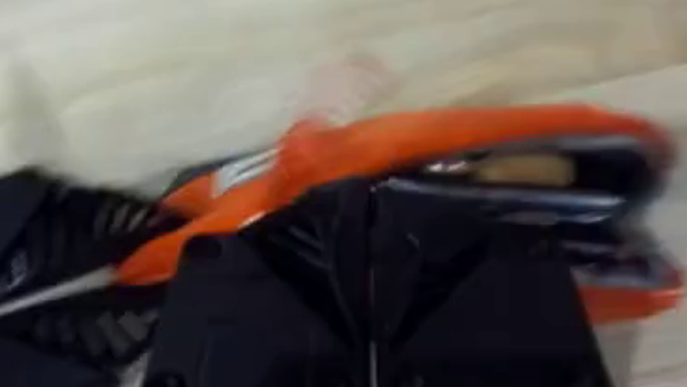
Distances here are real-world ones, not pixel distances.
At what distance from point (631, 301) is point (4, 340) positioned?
0.220 metres

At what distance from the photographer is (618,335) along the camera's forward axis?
1.016 feet

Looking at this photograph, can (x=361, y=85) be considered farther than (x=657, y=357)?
Yes

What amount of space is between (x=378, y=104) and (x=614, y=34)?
0.381 ft

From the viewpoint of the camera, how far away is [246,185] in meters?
0.286

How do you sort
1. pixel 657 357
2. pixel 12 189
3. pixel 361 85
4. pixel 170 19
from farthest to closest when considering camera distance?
pixel 170 19, pixel 361 85, pixel 657 357, pixel 12 189

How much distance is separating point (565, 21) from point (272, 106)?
0.490ft

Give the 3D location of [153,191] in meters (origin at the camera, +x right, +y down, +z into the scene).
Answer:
(-0.098, -0.001, 0.362)

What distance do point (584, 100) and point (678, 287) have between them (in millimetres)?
105

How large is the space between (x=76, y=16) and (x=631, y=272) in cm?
30.9

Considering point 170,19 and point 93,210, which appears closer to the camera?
point 93,210

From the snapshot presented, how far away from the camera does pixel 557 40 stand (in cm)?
32.1

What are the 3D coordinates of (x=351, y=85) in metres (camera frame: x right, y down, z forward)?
(0.004, -0.054, 0.342)

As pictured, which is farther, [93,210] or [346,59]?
[346,59]

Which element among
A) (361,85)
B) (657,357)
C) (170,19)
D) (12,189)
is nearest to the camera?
(12,189)

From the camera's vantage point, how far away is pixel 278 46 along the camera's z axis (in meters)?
0.352

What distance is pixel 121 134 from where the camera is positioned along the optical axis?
1.207 ft

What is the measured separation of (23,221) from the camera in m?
0.248

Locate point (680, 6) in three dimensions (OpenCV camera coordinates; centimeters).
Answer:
(15.6, -8.7, 31.0)

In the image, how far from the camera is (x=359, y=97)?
13.42 inches

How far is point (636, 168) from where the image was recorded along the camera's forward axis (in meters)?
0.260

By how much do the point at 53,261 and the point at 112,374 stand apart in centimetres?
4.6

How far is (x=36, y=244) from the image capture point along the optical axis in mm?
251
